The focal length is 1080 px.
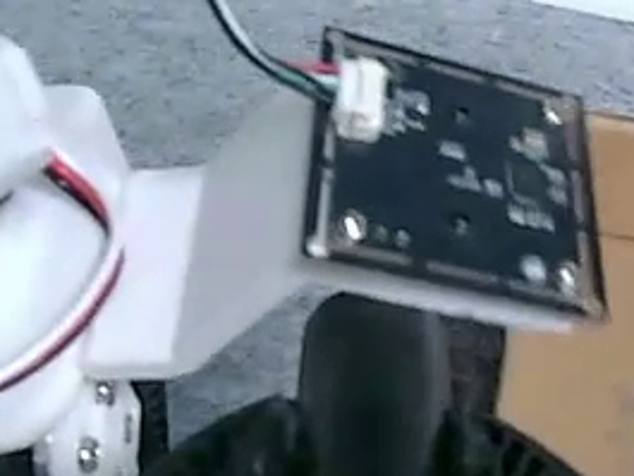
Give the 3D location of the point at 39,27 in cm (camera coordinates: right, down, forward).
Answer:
(-10.0, -7.6, 40.3)

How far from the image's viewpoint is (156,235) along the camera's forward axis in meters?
0.15

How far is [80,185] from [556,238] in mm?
64

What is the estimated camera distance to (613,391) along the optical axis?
10.87 inches

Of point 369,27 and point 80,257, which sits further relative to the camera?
point 369,27

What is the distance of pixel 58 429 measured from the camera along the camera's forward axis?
0.468 feet

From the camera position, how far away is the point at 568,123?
141mm

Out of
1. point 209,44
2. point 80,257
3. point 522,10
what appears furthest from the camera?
point 522,10

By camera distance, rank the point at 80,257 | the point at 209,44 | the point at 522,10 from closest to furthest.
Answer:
the point at 80,257
the point at 209,44
the point at 522,10

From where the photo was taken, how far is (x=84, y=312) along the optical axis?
142 millimetres

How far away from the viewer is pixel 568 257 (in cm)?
12.8

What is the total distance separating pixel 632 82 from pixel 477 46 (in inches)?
2.46

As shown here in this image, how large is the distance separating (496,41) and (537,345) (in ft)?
0.57

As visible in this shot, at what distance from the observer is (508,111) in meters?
0.14

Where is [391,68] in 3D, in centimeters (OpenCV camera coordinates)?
(0.9, -2.2, 13.7)

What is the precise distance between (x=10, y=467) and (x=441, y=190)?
0.07 m

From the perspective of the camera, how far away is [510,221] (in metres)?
0.13

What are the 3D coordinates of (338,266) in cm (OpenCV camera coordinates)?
(0.2, 0.3, 12.0)

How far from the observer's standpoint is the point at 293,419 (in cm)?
12.1

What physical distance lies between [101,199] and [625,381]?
17.6cm

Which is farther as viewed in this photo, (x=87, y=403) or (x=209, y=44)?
(x=209, y=44)

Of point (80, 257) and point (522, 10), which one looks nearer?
point (80, 257)

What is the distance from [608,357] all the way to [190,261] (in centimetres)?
17.1
